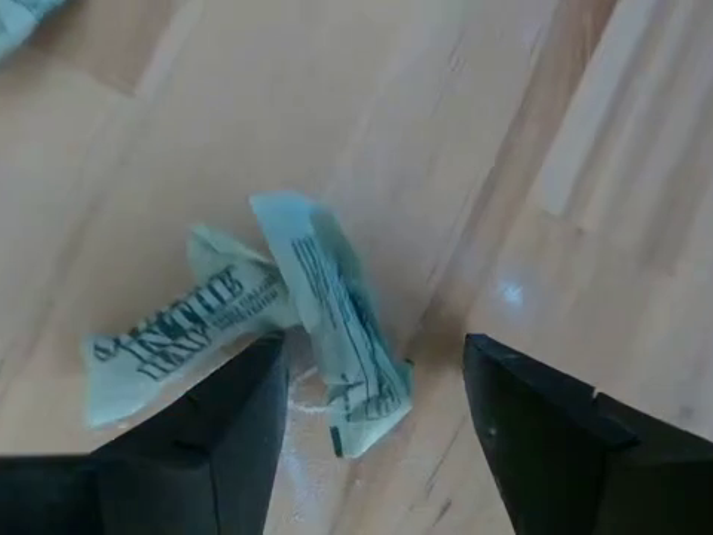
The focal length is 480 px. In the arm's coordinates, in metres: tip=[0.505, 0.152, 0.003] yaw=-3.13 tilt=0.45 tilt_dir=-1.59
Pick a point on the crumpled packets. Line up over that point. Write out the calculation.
Crumpled packets: pixel (343, 373)
Going straight down, the gripper lands at: (380, 351)
Gap right in the picture ≈ -0.008 m
Gap up in the picture ≈ -0.004 m
Picture right, in the arm's axes = (cos(yaw), sin(yaw)) = (cos(-3.13), sin(-3.13)) = (-1.000, -0.012)
Picture up, in the arm's axes = (-sin(yaw), cos(yaw)) = (0.012, -1.000)
Move = gap right · picture right + gap up · picture up = -0.008 · (-1.000, -0.012) + (-0.004) · (0.012, -1.000) = (0.008, 0.004) m
Target = tip + move = (0.505, 0.152) + (0.008, 0.004) = (0.513, 0.156) m
Distance to move = √(0.008² + 0.004²) = 0.009 m
Lined up before moving (within 0.02 m)? 0.009 < 0.02, so yes
